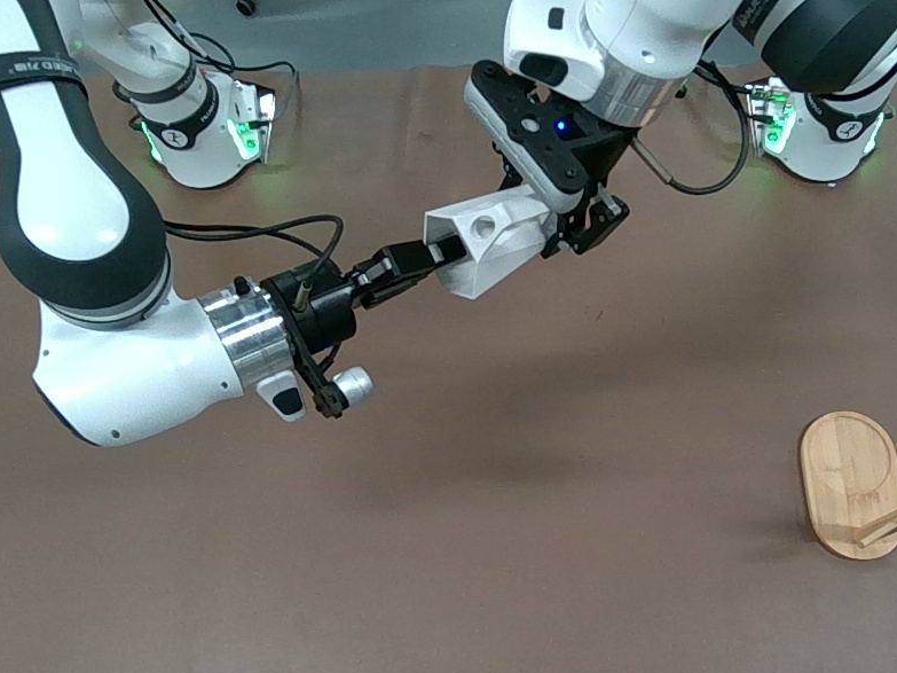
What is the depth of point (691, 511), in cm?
108.3
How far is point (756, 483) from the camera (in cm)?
110.0
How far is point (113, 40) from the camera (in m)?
1.020
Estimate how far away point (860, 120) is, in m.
1.149
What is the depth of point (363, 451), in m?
1.137
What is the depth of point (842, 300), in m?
1.203
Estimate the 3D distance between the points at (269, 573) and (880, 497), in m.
0.885
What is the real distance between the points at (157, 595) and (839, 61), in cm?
103.8
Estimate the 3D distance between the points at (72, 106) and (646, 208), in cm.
94.4
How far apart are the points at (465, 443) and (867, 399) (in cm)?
61.8
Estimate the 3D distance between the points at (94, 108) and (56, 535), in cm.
78.7
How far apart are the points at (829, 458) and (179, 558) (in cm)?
96.1
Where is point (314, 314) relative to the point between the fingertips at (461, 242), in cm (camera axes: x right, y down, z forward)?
-11.6, 8.0, -8.9
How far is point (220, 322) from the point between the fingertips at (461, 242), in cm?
23.7
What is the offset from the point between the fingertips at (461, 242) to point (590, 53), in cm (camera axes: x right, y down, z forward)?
9.9, -7.9, -20.7
